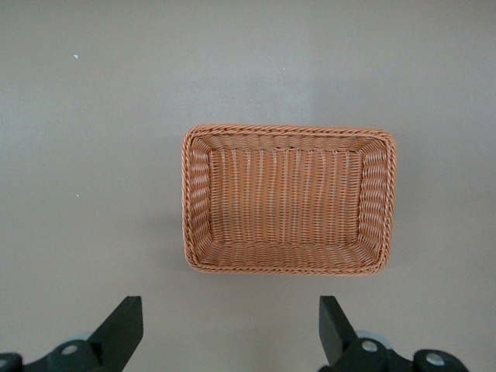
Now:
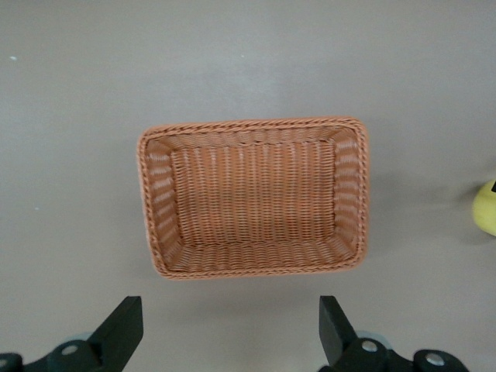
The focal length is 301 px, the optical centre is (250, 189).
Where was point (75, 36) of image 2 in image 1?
[134, 40]
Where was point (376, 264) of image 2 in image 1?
[395, 274]
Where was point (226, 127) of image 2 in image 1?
[267, 131]
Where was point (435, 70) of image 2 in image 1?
[461, 93]
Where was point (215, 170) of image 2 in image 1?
[249, 172]
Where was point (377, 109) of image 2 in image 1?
[405, 126]
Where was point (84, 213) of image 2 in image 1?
[122, 203]
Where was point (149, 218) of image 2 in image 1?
[187, 211]
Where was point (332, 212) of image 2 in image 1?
[357, 220]
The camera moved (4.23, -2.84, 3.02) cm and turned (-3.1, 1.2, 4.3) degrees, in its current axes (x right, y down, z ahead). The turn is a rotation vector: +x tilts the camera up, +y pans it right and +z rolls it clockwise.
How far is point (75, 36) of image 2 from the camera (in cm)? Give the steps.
In image 1: (134, 40)
Lens distortion: small
Without the rotation = (134, 40) rotated by (3.1, -1.2, -4.3) degrees = (111, 28)
Shift in x = 111 − 75 = 36 px
Pixels from centre = 111 − 250 = -139 px
Depth = (focal length × move right − pixels from centre × move ahead) / shift = (301 × 4.23 − (-139) × 3.02) / 36 = (1273.23 − (-419.78)) / 36 = 1693.01 / 36 = 47.0 cm
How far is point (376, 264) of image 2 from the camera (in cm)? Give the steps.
In image 1: (395, 274)
Lens distortion: small
Without the rotation = (395, 274) rotated by (3.1, -1.2, -4.3) degrees = (391, 245)
Shift in y = 245 − 264 = -19 px
Pixels from centre = 245 − 189 = 56 px
Depth = (focal length × move down − pixels from centre × move ahead) / shift = (301 × (-2.84) − 56 × 3.02) / (-19) = (-854.84 − 169.12) / (-19) = -1023.96 / (-19) = 53.9 cm
